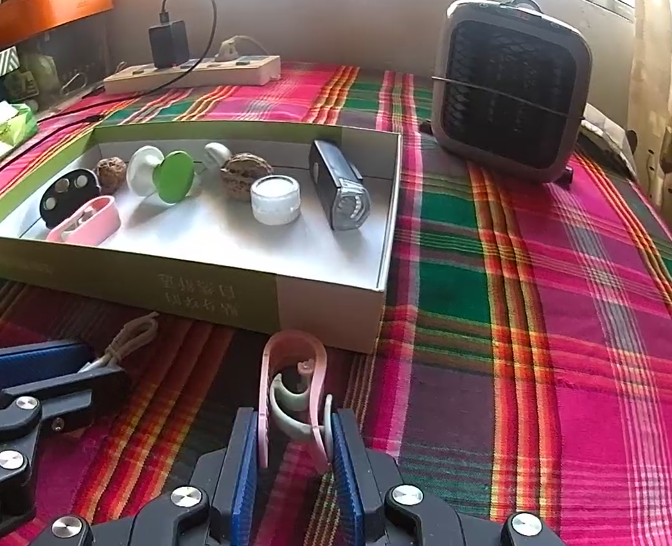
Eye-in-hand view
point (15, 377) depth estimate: 10.4 cm
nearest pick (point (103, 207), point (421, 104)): point (103, 207)
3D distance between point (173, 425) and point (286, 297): 6.3 cm
